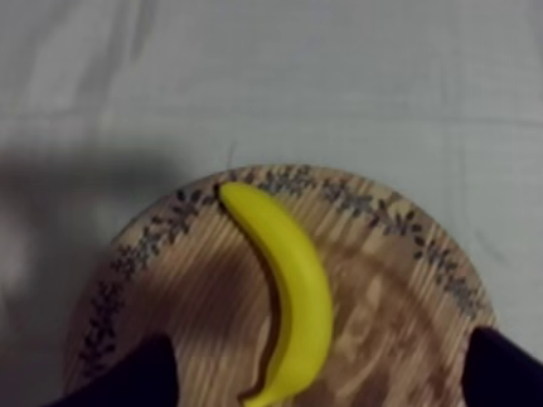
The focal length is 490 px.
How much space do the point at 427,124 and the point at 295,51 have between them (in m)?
0.126

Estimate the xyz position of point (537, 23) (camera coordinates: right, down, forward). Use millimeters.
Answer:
(263, -181, 411)

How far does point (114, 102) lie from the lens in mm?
370

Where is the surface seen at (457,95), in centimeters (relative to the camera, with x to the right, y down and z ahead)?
(16.0, -9.4, 39.2)

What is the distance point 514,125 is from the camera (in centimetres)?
39.0

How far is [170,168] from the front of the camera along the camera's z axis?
0.364 meters

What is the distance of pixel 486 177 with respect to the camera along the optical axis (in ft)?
1.247

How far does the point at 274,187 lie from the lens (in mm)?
357

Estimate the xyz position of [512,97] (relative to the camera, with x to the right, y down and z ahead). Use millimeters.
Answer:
(216, -96, 395)

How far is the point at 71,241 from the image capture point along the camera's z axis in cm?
34.4

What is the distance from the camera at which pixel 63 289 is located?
1.111ft

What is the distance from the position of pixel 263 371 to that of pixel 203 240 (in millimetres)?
104

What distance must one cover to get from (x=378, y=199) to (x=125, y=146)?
19.7cm

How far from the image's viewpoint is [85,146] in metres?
0.359

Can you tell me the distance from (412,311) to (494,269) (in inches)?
3.26

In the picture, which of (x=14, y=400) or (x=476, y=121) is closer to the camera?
(x=14, y=400)

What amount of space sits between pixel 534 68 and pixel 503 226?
161mm

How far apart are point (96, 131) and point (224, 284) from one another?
155 mm

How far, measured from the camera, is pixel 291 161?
0.372 meters
